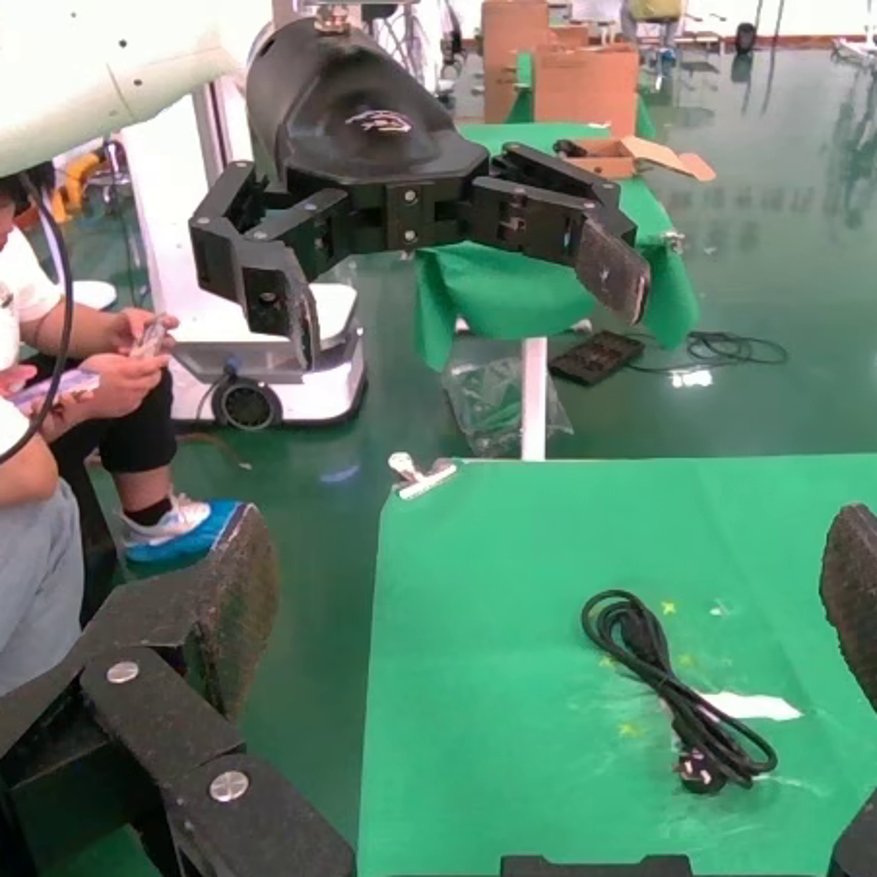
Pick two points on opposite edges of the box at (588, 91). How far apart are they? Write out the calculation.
Real span: about 28.0 cm
Endpoints: (536, 91), (637, 91)
Apparent span = 637 - 536 = 101 px
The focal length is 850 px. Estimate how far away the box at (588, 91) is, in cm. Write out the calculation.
Distance from the camera = focal length * real span / apparent span = 850 * 28.0 / 101 = 235.6 cm
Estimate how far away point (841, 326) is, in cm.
220.3
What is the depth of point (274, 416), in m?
2.04
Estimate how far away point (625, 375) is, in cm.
200.8
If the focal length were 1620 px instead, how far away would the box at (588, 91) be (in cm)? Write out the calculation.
Distance from the camera = focal length * real span / apparent span = 1620 * 28.0 / 101 = 449.1 cm
